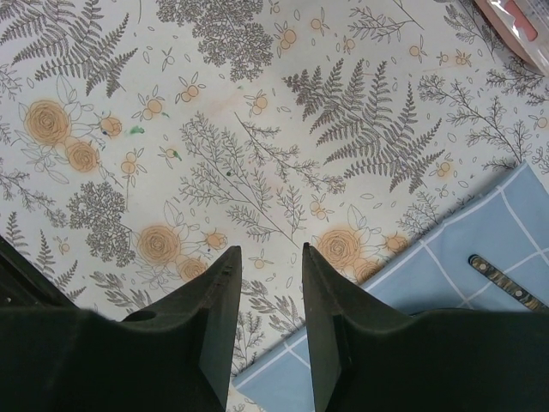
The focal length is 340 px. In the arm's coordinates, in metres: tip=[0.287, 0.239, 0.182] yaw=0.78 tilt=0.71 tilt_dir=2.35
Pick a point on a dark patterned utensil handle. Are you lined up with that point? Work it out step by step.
Dark patterned utensil handle: pixel (483, 266)
Going straight down, the gripper lands at: (273, 201)
Offset right in the picture ≈ 0.200 m
Offset up in the picture ≈ -0.060 m
Picture right, in the arm's axes = (cos(yaw), sin(yaw)) = (cos(0.78), sin(0.78)) = (0.711, 0.703)
Picture up, in the arm's axes = (-sin(yaw), cos(yaw)) = (-0.703, 0.711)
Move = offset right × picture right + offset up × picture up = 0.200 × (0.711, 0.703) + (-0.060) × (-0.703, 0.711) = (0.184, 0.098) m
Goal = tip + move = (0.287, 0.239) + (0.184, 0.098) = (0.471, 0.337) m
Distance to move = √(0.184² + 0.098²) = 0.208 m
Lined up (within 0.02 m)? 0.208 ≥ 0.02, so no
